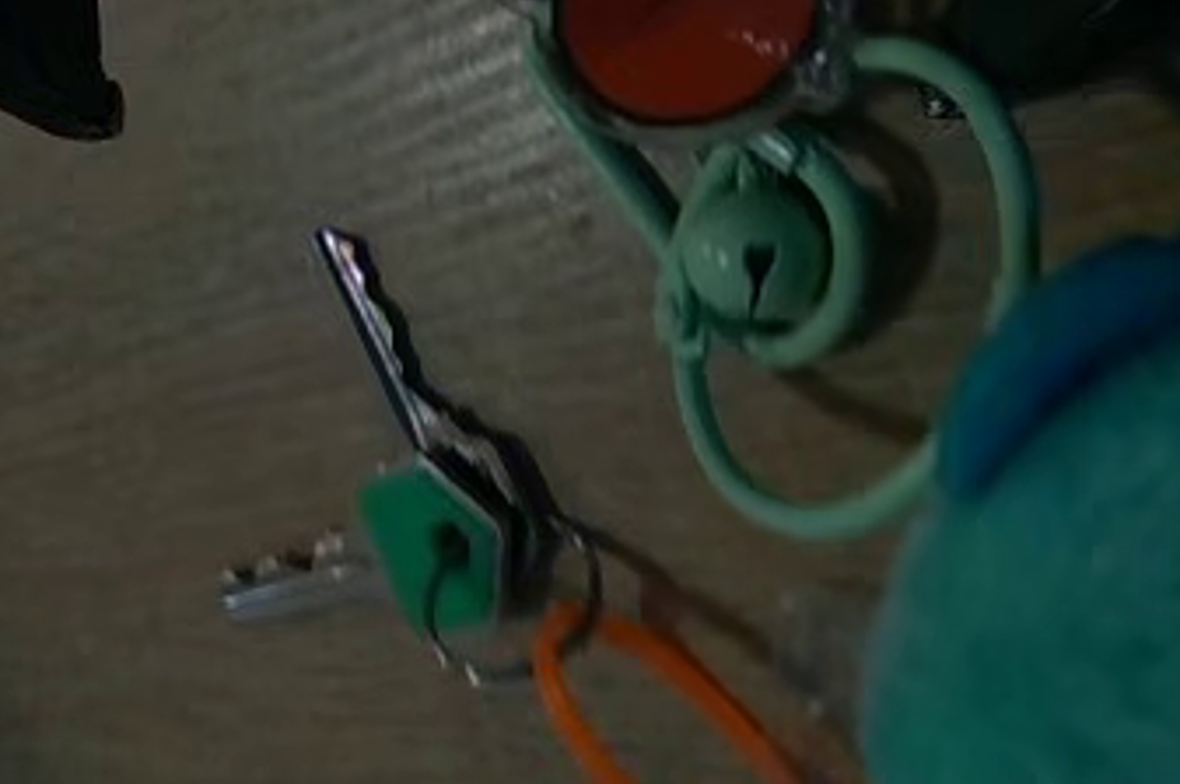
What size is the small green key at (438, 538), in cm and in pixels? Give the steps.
Real size ≈ 1.9 cm
Endpoints: (409, 467), (475, 625)
Size in pixels = √((475 - 409)² + (625 - 467)²) = 171 px
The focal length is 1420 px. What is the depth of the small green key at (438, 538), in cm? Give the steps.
Depth = focal length × real size / size in pixels = 1420 × 1.9 / 171 = 15.8 cm
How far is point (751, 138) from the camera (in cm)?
12.9
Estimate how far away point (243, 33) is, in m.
0.167
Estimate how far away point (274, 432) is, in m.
0.178
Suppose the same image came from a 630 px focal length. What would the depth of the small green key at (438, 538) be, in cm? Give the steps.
Depth = focal length × real size / size in pixels = 630 × 1.9 / 171 = 7.0 cm
